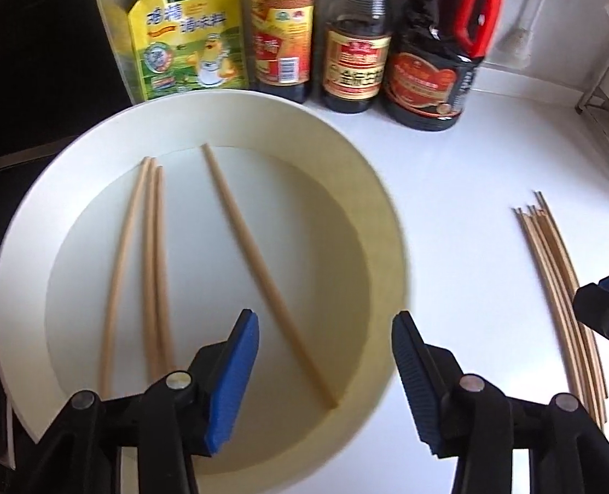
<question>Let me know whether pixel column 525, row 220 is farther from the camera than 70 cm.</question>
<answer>No.</answer>
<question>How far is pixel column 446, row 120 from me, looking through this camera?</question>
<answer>The depth is 33 cm.</answer>
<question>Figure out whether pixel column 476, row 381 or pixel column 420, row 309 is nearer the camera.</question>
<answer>The nearer one is pixel column 476, row 381.</answer>
